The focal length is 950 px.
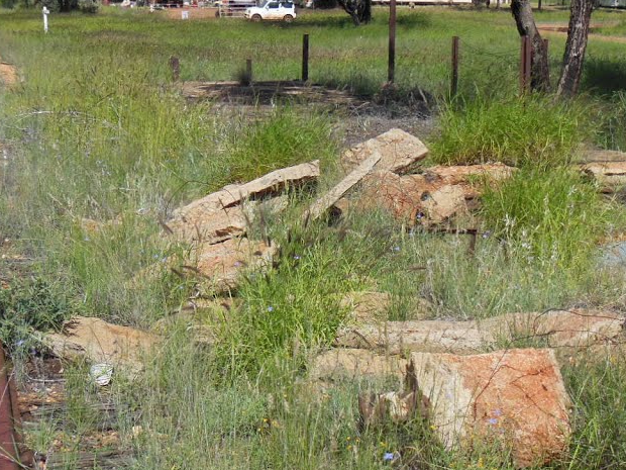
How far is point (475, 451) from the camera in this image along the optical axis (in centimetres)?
390

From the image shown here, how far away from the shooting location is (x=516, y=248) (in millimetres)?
7223

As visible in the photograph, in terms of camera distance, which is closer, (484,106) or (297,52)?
(484,106)

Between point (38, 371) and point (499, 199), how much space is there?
176 inches

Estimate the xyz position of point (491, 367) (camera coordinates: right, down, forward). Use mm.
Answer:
(809, 600, 4245)

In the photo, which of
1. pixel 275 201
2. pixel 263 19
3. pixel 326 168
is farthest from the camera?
pixel 263 19

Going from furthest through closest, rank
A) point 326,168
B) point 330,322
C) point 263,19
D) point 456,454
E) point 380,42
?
1. point 263,19
2. point 380,42
3. point 326,168
4. point 330,322
5. point 456,454

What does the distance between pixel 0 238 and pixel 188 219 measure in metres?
1.49

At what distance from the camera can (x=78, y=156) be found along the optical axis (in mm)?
9556

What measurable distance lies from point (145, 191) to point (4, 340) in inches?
117

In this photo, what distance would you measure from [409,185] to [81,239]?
305 cm

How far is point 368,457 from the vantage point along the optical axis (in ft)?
12.0

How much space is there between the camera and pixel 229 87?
2036 centimetres

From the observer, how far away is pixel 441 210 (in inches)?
323

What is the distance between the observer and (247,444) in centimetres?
417

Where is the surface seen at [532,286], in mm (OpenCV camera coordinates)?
(1464, 343, 6233)

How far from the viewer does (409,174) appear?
9.02m

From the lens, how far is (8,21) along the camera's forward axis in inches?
2143

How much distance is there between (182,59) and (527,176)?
1844 centimetres

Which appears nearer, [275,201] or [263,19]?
[275,201]

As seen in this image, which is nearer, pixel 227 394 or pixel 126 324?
pixel 227 394

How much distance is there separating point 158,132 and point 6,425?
21.3ft

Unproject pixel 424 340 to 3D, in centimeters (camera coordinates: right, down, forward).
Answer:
(62, 58, 523)
